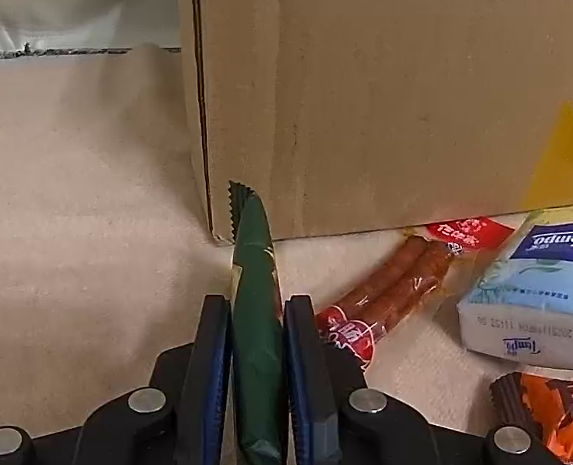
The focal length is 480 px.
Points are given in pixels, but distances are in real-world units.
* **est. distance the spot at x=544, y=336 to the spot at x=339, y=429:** 0.106m.
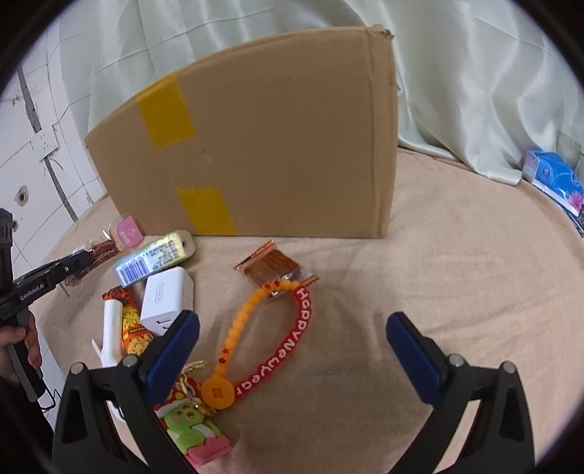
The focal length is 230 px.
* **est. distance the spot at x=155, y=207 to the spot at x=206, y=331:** 0.145m.
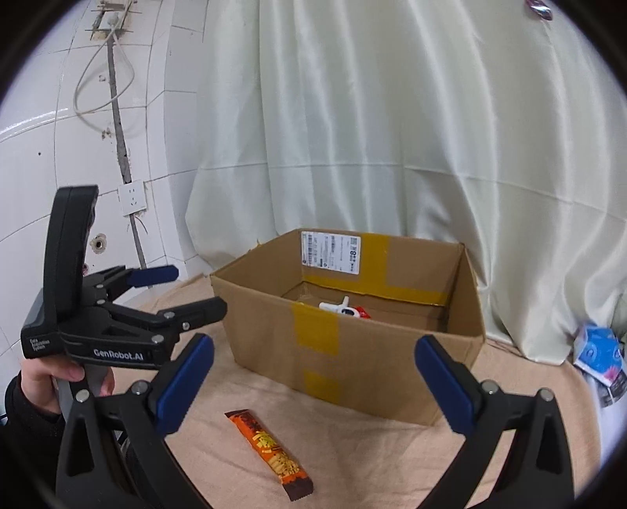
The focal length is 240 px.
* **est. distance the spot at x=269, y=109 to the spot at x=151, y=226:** 0.485m.
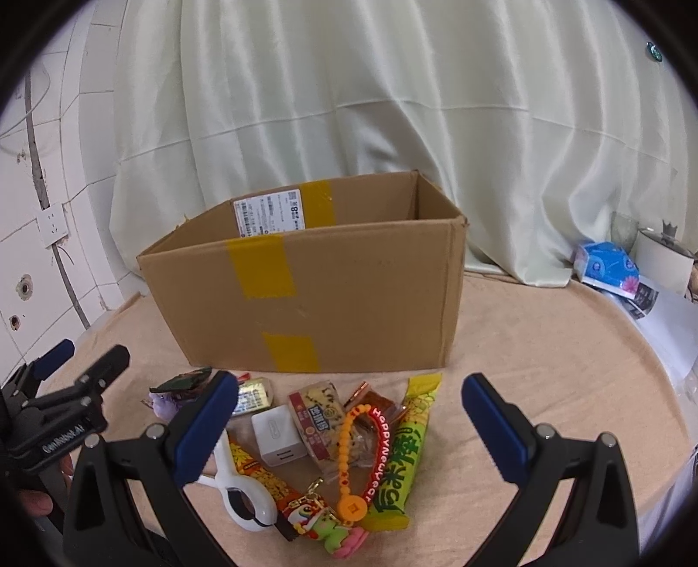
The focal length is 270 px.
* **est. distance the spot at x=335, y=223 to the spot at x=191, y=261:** 0.256m.
